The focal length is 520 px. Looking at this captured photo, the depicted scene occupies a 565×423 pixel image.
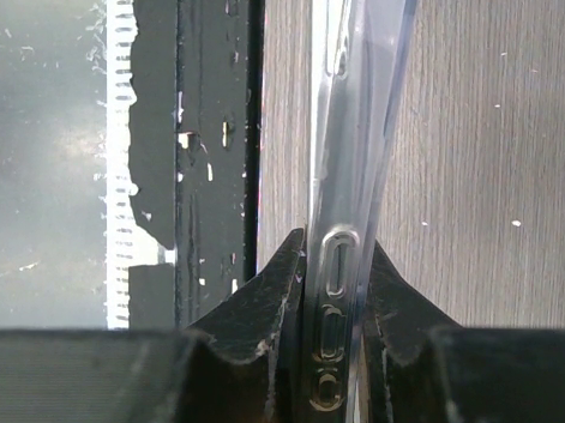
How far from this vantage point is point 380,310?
0.09 metres

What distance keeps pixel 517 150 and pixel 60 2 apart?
38.8cm

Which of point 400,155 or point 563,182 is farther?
point 400,155

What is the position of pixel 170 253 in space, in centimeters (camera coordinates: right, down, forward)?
(-8.9, 3.4, 43.9)

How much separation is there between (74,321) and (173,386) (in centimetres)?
48.3

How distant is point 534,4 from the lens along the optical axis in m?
0.32

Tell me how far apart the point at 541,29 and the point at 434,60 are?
7.2cm

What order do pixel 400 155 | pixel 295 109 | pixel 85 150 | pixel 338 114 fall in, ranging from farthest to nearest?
pixel 85 150, pixel 295 109, pixel 400 155, pixel 338 114

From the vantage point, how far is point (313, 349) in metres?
0.10

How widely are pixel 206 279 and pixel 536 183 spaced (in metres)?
0.26

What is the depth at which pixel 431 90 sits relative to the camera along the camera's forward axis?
0.35 meters

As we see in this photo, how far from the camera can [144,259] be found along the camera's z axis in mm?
450

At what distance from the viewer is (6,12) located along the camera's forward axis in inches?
18.62

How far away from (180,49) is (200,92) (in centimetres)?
3.8

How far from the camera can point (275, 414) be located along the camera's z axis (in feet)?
0.24

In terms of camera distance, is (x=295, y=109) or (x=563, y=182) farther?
(x=295, y=109)

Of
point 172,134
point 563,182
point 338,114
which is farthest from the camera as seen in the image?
point 172,134

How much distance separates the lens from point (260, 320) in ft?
0.29

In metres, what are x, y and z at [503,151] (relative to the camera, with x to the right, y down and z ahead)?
(0.150, -0.041, 0.335)

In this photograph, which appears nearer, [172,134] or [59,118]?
[172,134]

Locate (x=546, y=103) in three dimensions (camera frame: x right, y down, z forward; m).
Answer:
(0.174, -0.071, 0.321)

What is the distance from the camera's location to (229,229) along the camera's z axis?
41.9 cm

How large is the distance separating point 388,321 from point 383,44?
0.143 feet
